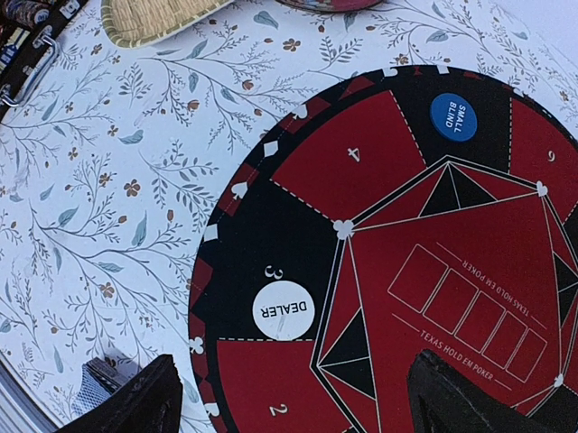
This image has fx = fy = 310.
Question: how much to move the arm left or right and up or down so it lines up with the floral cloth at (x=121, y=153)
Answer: Left 15.9 cm, up 3.0 cm

